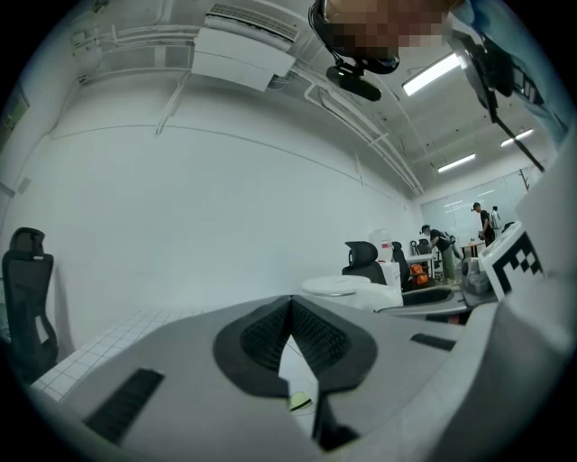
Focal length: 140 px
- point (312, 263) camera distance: 110 centimeters
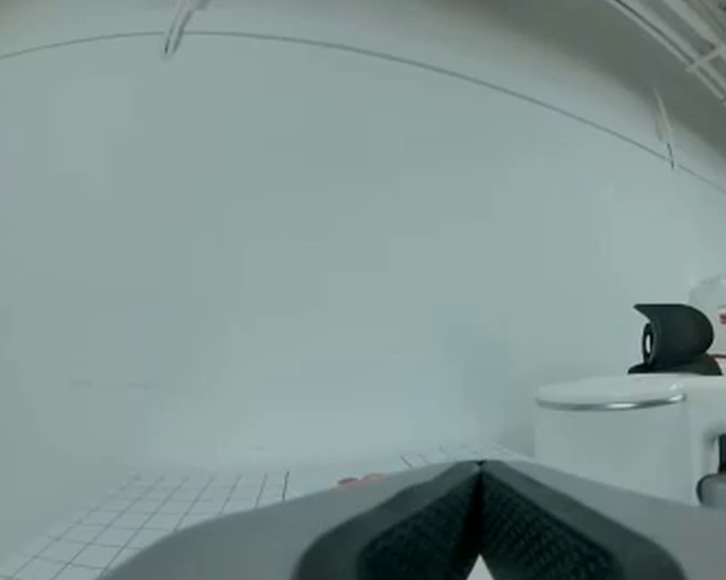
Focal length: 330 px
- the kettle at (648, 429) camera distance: 13 centimeters
